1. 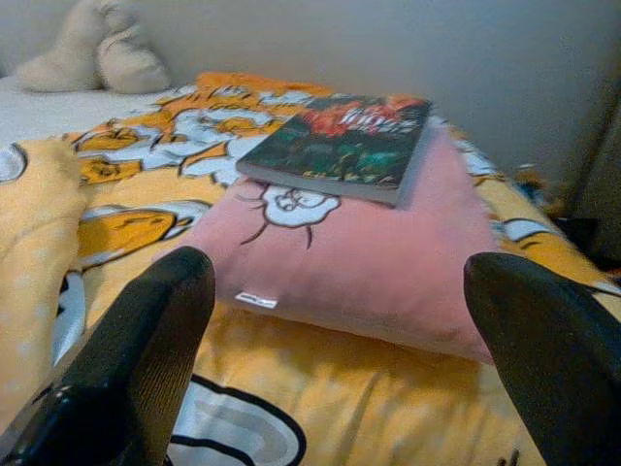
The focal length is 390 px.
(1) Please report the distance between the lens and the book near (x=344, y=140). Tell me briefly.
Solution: Depth: 14.9 inches.
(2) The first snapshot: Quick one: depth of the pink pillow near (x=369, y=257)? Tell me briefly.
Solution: Around 11.0 inches.
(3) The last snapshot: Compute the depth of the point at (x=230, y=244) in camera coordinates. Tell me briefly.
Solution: 11.6 inches from the camera.
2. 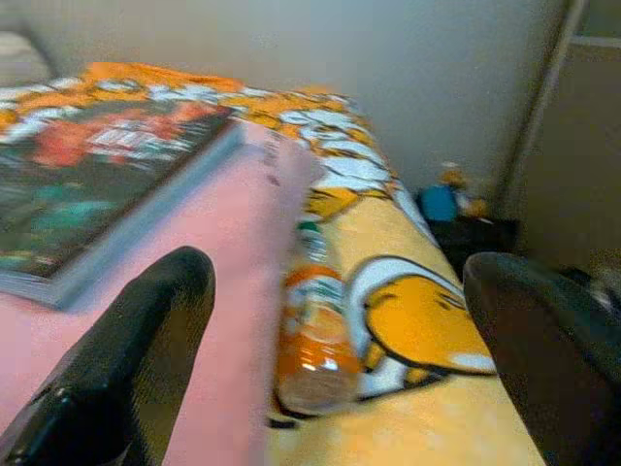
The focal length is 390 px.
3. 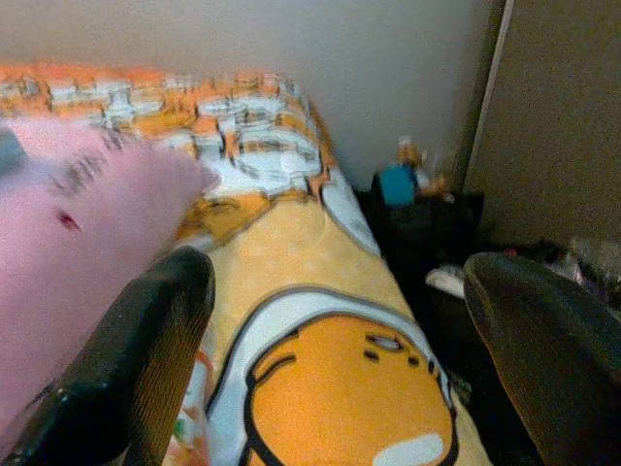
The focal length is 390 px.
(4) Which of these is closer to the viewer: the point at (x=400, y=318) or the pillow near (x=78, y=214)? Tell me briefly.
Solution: Closer: the pillow near (x=78, y=214)
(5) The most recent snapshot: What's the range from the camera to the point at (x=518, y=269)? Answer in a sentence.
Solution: The point at (x=518, y=269) sits about 3.3 inches away.
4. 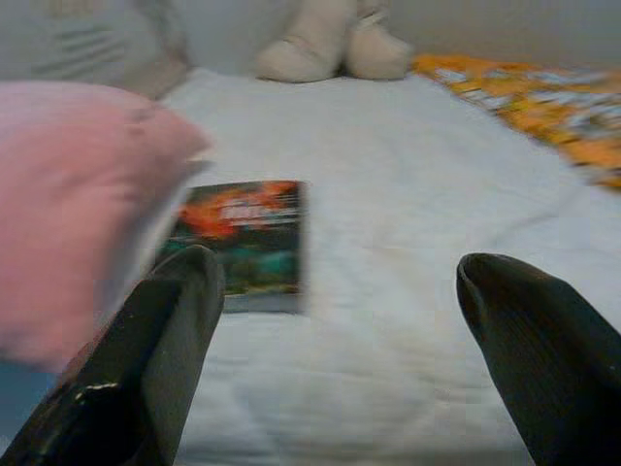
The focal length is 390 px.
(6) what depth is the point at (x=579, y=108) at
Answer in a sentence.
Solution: It's roughly 35.3 inches from the lens.
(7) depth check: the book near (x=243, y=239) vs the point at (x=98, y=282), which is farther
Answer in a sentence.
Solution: The book near (x=243, y=239) is the farther one.
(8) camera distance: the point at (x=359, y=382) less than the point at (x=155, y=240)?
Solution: Yes
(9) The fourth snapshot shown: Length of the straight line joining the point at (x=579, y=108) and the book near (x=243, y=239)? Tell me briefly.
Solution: Best guess: 35.2 inches.
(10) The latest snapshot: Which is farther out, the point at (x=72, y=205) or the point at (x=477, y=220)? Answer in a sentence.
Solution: The point at (x=477, y=220) is the more distant one.
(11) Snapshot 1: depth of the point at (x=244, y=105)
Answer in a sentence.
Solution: The point at (x=244, y=105) sits about 43.3 inches away.
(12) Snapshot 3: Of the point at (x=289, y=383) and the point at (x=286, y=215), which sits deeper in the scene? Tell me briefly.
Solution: The point at (x=286, y=215).
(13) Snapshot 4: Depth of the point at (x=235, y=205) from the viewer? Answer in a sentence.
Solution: The depth is 17.8 inches.
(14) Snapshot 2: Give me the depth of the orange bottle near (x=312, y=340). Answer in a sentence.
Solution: It's roughly 10.2 inches from the lens.
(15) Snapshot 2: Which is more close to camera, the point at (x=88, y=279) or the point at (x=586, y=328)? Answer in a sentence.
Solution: The point at (x=586, y=328) is in front.
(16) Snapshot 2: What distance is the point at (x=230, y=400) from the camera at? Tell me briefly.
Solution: About 7.3 inches.
